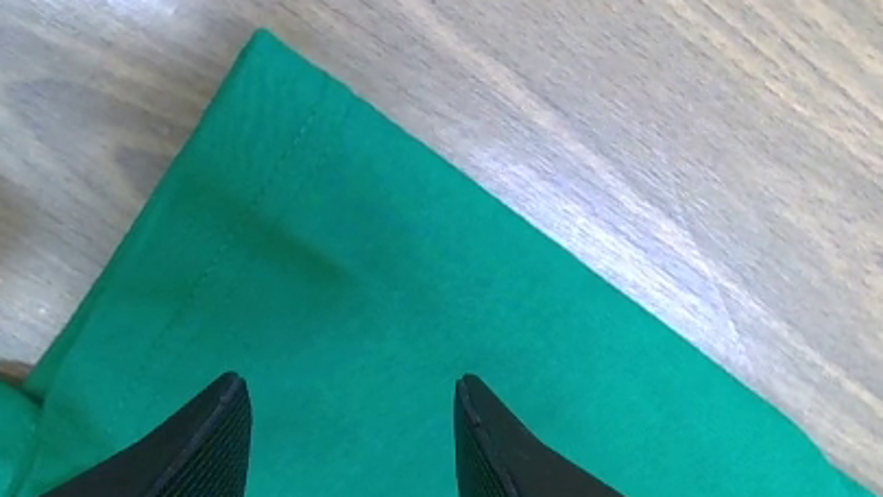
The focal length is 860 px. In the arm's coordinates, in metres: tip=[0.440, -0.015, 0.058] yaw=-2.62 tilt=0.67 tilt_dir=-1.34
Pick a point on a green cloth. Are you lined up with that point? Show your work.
Green cloth: at (312, 256)
Spot straight below the gripper: (315, 333)
Offset right in the image ≈ 0.000 m
Offset up in the image ≈ 0.017 m
Image right, in the arm's axes = (cos(yaw), sin(yaw)) = (cos(-2.62), sin(-2.62)) = (-0.867, -0.498)
Image up, in the arm's axes = (-sin(yaw), cos(yaw)) = (0.498, -0.867)
Move = offset right × image right + offset up × image up = 0.000 × (-0.867, -0.498) + 0.017 × (0.498, -0.867) = (0.008, -0.015) m
Goal = tip + move = (0.440, -0.015) + (0.008, -0.015) = (0.448, -0.030) m
Length of the move = √(0.008² + (-0.015)²) = 0.017 m
Lined up (within 0.02 m)? 0.017 < 0.02, so yes
